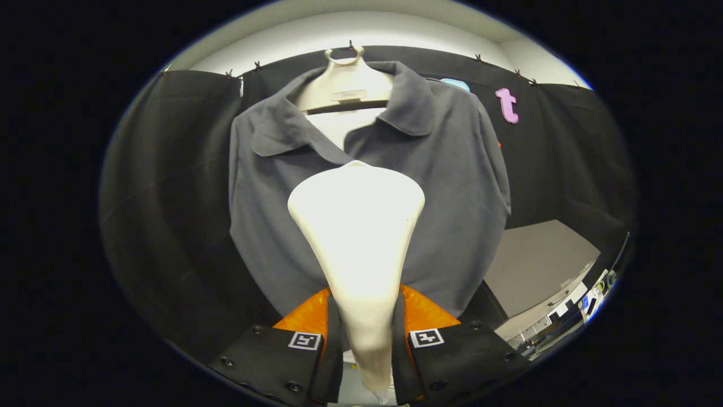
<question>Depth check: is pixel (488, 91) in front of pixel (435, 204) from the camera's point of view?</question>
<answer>no</answer>
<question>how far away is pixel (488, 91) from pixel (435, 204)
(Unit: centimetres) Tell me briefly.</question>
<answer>111.9 centimeters</answer>
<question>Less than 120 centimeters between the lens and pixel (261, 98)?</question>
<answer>yes</answer>
